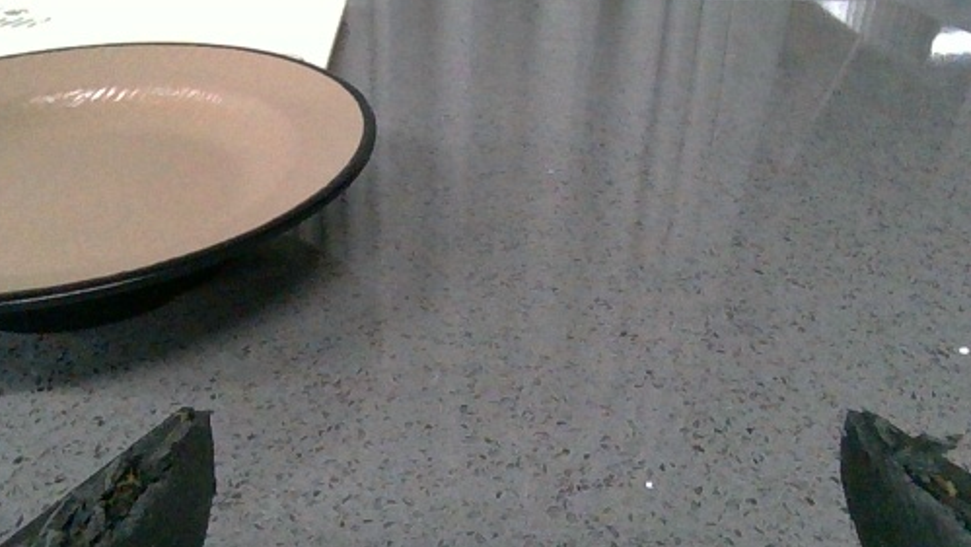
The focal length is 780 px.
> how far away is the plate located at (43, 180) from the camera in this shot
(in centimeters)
Around 30.4 cm
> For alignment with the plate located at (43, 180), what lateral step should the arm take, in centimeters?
Left by 16.7 cm
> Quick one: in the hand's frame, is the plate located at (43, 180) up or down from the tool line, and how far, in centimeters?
Down by 5.6 cm
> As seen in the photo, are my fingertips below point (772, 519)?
No
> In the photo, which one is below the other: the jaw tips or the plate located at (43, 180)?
The jaw tips
